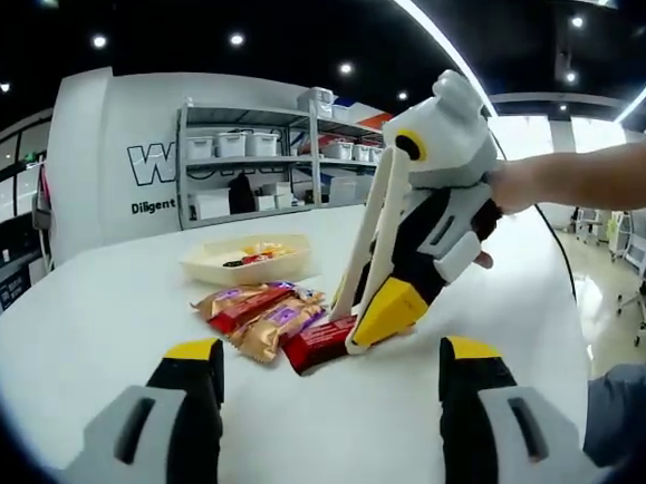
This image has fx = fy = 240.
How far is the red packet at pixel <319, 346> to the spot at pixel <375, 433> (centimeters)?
Approx. 7.2 centimeters.
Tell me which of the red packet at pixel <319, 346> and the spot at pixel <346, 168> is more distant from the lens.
The spot at pixel <346, 168>.
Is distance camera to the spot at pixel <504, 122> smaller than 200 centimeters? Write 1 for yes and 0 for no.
0
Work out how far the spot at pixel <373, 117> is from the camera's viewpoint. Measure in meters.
Approx. 3.802 meters.
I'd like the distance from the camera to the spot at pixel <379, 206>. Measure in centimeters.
Approx. 16.0 centimeters.
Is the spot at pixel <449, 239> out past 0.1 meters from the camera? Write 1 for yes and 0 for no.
1
